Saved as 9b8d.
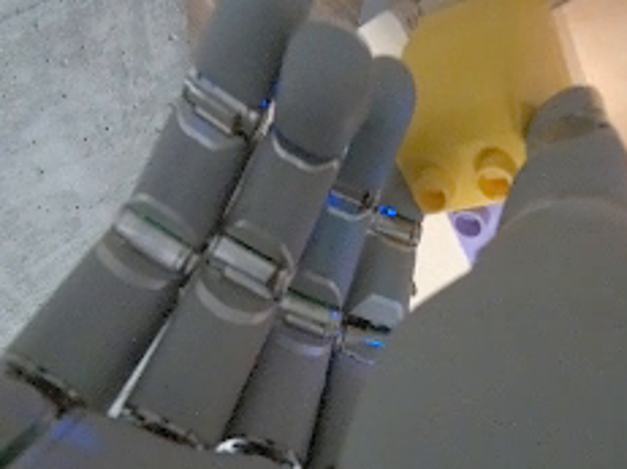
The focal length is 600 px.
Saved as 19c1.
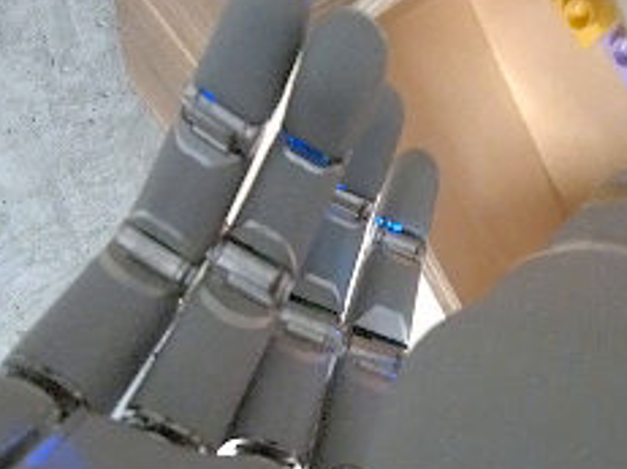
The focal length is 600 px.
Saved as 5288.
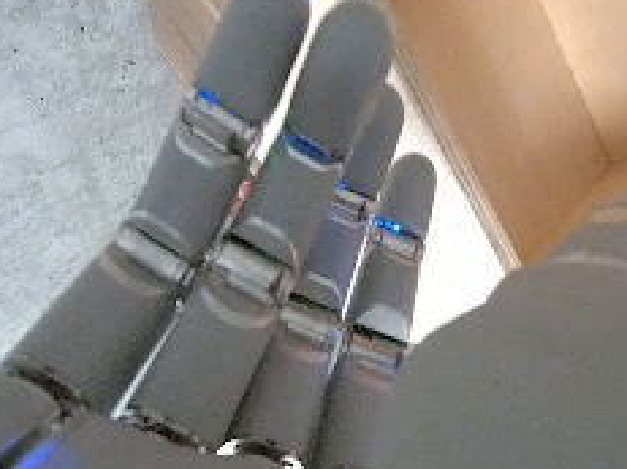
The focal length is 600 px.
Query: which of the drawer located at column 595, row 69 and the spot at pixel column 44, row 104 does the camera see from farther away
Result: spot at pixel column 44, row 104
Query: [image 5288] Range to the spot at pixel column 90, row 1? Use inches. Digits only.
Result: 25
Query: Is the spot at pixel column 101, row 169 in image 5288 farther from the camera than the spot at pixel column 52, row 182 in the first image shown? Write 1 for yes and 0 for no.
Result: 1
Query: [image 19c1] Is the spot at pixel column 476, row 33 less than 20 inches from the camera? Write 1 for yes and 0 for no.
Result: 1
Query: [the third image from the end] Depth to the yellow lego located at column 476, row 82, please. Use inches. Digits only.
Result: 5
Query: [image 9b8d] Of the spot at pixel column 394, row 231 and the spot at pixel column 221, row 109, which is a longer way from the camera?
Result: spot at pixel column 394, row 231
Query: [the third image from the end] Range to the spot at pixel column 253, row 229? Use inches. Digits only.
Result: 4
